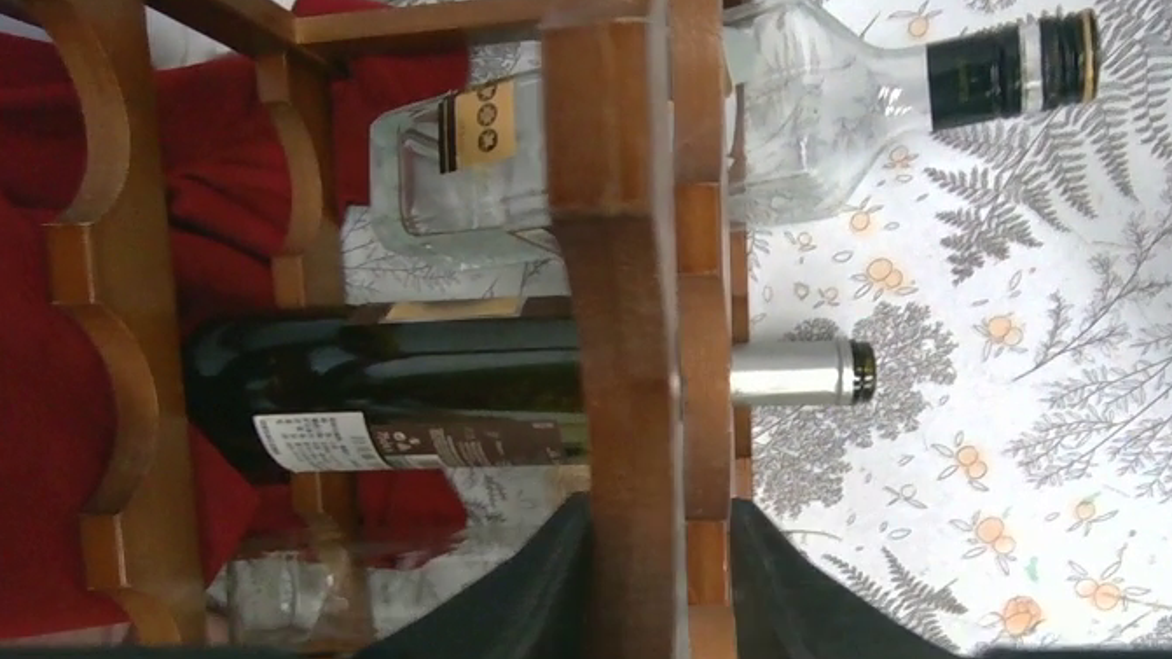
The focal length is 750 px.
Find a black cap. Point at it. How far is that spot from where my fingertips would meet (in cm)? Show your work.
Where the fingertips would meet: at (666, 506), depth ≈ 14.9 cm
Black cap: at (1068, 32), depth ≈ 23.4 cm
Forward = object depth - fingertip depth = 23.4 - 14.9 = 8.5 cm
Right of the fingertips ≈ 12.5 cm
Down from the fingertips ≈ -13.8 cm
Total distance = sqrt(forward^2 + right^2 + down^2) = sqrt(8.5^2 + 12.5^2 + (-13.8)^2) = 20.5 cm
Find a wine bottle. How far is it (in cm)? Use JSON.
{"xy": [327, 390], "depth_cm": 30.5}
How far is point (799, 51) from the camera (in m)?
0.252
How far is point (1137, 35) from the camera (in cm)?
32.1
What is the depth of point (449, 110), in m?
0.295
